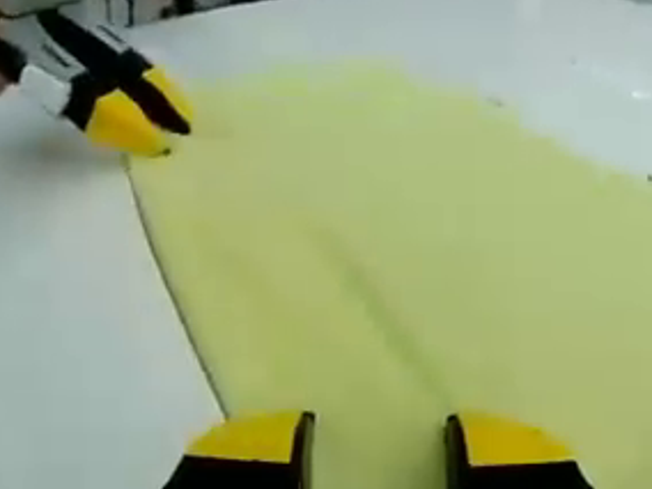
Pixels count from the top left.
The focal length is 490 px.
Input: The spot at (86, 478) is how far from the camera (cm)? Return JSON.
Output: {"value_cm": 11.7}
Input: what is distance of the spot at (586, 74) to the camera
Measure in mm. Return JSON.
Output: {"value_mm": 361}
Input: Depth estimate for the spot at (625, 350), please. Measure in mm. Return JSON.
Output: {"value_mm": 136}
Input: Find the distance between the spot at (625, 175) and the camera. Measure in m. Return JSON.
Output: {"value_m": 0.219}
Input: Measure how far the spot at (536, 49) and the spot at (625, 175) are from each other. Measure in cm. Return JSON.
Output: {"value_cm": 26.5}
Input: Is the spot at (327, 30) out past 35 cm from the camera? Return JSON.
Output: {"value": true}
